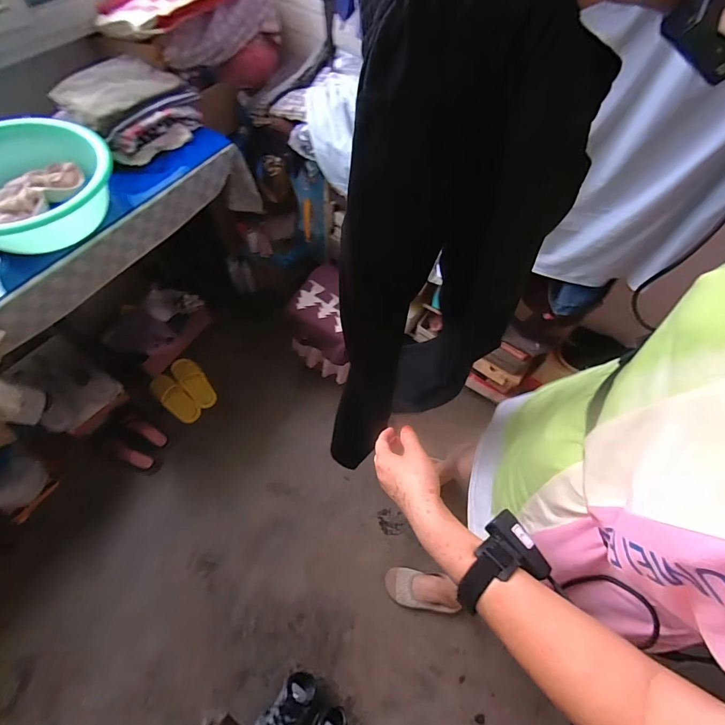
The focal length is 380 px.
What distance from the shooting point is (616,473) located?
1.100 feet

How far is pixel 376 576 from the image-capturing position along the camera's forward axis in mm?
1194

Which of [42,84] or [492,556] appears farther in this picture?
[42,84]

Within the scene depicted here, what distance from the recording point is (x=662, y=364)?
286 millimetres

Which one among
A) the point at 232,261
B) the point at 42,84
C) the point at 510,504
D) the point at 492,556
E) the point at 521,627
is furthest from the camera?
the point at 232,261

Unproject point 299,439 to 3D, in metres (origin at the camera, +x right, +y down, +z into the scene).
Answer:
(-0.230, 0.278, 1.370)

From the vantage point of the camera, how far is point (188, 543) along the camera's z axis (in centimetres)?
120.4

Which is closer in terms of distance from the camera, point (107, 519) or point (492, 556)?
point (492, 556)

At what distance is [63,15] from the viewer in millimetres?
948

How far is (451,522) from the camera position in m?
0.391

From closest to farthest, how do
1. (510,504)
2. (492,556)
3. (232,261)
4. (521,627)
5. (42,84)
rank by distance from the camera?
(521,627) → (492,556) → (510,504) → (42,84) → (232,261)

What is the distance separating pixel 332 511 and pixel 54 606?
814 mm

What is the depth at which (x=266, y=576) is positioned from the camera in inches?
46.12

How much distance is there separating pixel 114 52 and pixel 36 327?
0.822 meters

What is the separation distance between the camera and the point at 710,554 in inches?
8.74

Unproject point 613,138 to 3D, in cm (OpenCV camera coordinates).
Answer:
(43.5, -38.8, 65.7)

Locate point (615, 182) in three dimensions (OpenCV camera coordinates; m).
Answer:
(0.472, -0.335, 0.707)

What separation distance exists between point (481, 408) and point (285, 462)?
2.504 feet

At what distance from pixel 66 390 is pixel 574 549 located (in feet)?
4.296

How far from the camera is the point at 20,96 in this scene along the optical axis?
1.077m

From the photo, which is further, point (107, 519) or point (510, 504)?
point (107, 519)

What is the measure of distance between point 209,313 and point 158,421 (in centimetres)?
45.0

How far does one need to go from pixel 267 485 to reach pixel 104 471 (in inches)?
20.80
